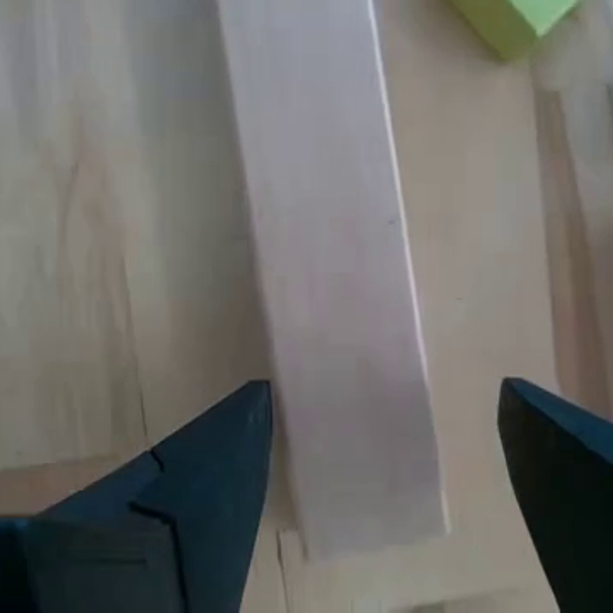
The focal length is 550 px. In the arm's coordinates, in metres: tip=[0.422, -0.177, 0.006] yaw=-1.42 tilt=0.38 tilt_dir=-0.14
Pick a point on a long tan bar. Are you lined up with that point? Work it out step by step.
Long tan bar: at (326, 256)
Where the gripper would land: (392, 401)
Gap right in the image ~ -0.013 m
Gap up in the image ~ 0.028 m
Image right, in the arm's axes = (cos(yaw), sin(yaw)) = (cos(-1.42), sin(-1.42)) = (0.150, -0.989)
Image up, in the arm's axes = (-sin(yaw), cos(yaw)) = (0.989, 0.150)
Move = gap right * image right + gap up * image up = -0.013 * (0.150, -0.989) + 0.028 * (0.989, 0.150) = (0.026, 0.017) m
Target = tip + move = (0.422, -0.177) + (0.026, 0.017) = (0.448, -0.160) m
Distance to move = sqrt(0.026**2 + 0.017**2) = 0.031 m
Lined up (within 0.02 m)? 0.031 >= 0.02, so no
